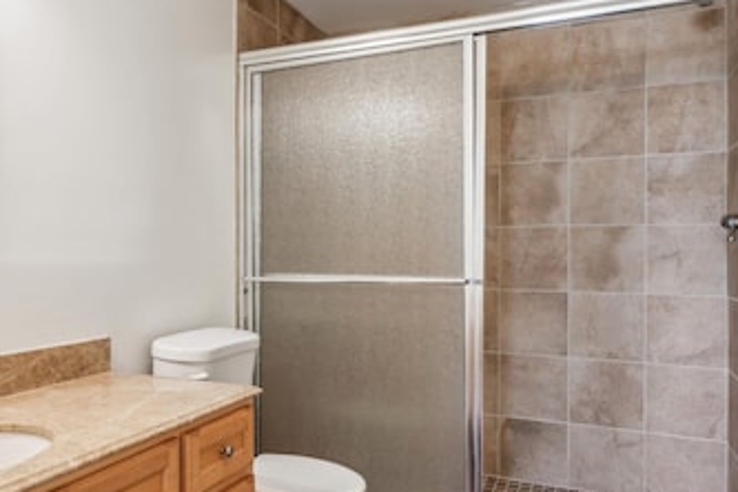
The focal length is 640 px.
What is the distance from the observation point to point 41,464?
100 centimetres

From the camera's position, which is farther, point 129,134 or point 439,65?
point 439,65

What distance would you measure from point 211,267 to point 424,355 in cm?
87

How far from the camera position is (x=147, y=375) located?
1.89 meters

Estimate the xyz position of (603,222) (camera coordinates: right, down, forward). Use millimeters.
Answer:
(1019, -101, 3089)

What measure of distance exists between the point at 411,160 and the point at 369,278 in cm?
46

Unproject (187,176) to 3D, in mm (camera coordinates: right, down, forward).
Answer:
(-676, -257, 2299)

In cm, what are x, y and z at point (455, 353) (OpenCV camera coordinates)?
(29, 38, 234)

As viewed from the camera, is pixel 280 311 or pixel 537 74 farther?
pixel 537 74

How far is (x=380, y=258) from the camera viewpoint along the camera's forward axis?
2.42 meters

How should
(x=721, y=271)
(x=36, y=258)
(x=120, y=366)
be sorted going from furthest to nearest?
1. (x=721, y=271)
2. (x=120, y=366)
3. (x=36, y=258)

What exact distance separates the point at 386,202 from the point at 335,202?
208 millimetres

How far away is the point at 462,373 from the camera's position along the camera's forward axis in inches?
91.6

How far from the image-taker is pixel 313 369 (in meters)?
2.53

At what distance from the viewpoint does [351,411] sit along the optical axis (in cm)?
247

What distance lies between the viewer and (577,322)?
313cm

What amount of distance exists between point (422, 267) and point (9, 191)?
1395 millimetres

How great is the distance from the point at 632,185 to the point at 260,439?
6.41 feet

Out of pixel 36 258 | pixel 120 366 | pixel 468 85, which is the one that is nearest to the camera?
pixel 36 258

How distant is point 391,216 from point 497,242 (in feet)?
3.25

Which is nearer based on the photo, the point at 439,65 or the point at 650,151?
the point at 439,65

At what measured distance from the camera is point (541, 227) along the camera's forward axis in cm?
318

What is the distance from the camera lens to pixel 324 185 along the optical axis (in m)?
2.51
